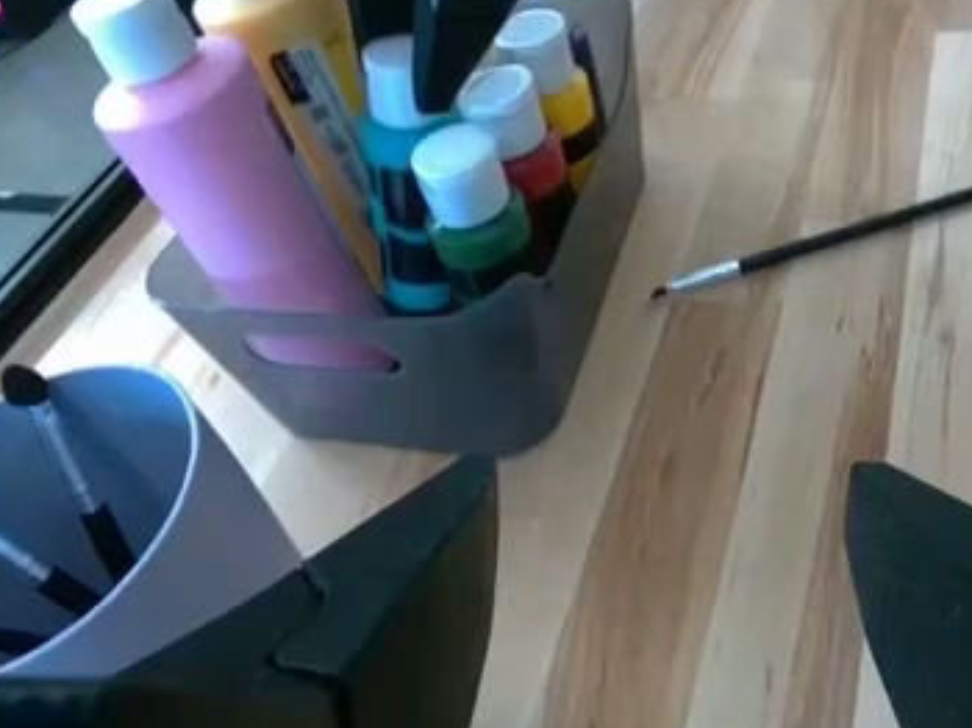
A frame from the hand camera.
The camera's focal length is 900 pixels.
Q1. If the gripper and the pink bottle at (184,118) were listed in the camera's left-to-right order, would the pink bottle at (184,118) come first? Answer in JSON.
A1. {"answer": "yes"}

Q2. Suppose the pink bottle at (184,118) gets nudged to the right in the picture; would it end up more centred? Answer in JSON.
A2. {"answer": "yes"}

